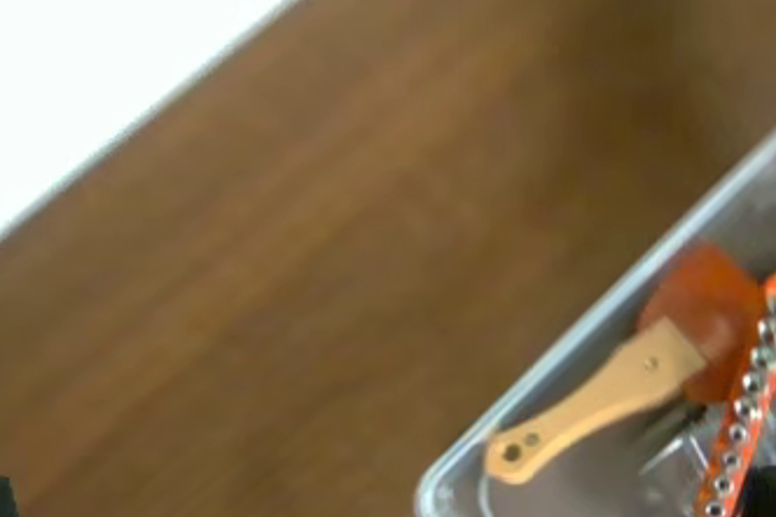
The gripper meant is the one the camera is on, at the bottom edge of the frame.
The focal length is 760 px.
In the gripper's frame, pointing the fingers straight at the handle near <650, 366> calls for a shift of 14.2 cm right and 16.5 cm down.
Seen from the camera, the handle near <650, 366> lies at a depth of 40.5 cm.
